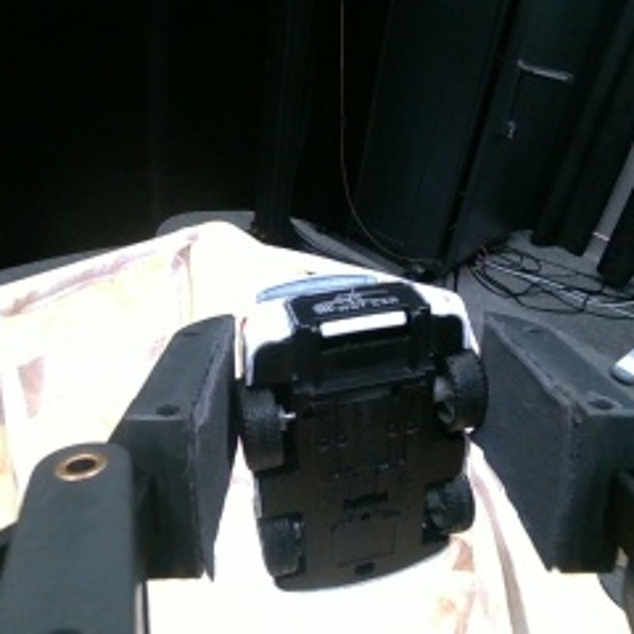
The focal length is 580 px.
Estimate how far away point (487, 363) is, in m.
0.095
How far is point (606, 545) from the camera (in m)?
0.074
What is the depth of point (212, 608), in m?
0.327
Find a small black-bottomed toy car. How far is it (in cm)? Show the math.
Location: (363, 384)
Edges: (239, 431), (463, 431)
Span in pixels = 463 - 239 = 224 px
Actual span ≈ 3.8 cm
Depth = focal length × actual span / span in pixels = 580 × 3.8 / 224 = 9.8 cm
